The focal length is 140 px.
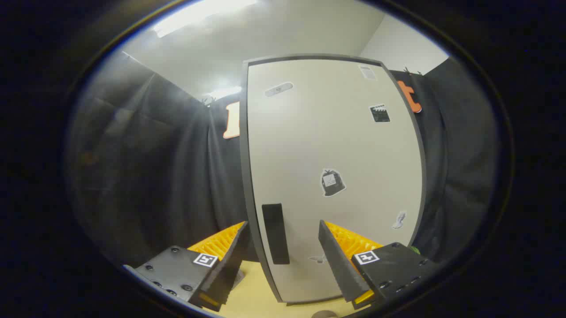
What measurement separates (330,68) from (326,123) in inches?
6.22

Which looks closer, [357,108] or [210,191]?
[357,108]

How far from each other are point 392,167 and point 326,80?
0.723ft

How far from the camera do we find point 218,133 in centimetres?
75.1

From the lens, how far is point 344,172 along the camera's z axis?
0.686 feet

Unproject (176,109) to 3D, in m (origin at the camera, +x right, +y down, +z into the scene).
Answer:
(-0.586, -0.340, 0.552)

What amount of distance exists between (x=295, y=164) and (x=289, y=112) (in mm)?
99

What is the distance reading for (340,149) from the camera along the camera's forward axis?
8.38 inches

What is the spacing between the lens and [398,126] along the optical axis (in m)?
0.206

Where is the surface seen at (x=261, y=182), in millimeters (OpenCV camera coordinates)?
(-39, 31, 219)

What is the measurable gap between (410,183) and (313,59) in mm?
353

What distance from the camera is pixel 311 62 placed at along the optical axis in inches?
9.14

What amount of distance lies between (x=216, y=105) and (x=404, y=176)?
1.018m

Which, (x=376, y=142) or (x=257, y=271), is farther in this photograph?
(x=257, y=271)

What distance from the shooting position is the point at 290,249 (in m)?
0.203

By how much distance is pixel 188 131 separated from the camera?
62.6 centimetres

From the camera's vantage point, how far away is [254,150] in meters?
0.225

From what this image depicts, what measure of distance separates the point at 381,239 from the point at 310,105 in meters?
0.308

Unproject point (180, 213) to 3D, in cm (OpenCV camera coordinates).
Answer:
(-51.3, 26.8, 52.3)

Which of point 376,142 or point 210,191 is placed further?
point 210,191

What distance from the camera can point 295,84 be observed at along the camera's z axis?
23.0cm
